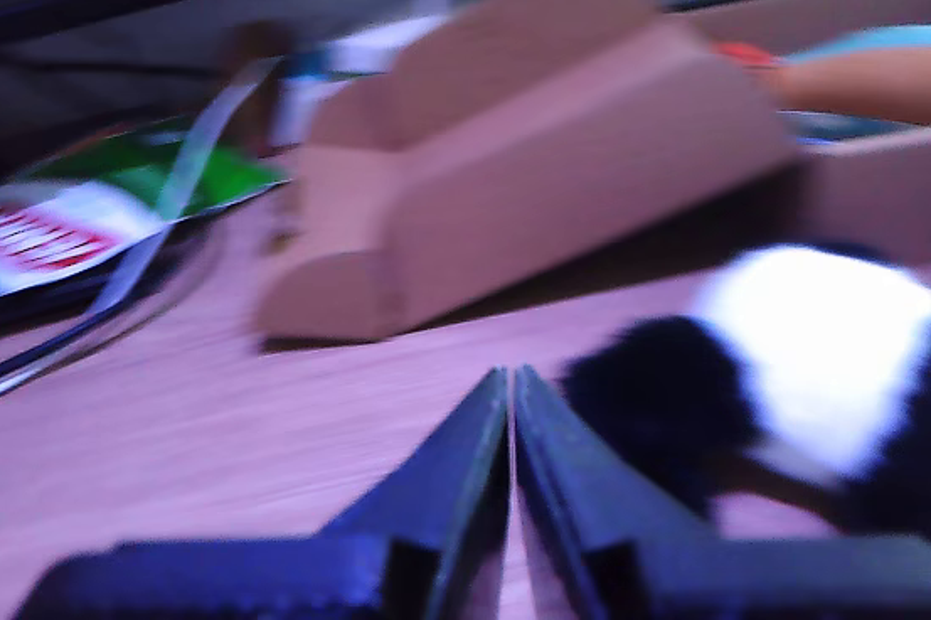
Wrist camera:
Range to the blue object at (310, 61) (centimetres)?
53.3 cm.
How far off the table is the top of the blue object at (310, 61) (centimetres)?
5.4 cm.
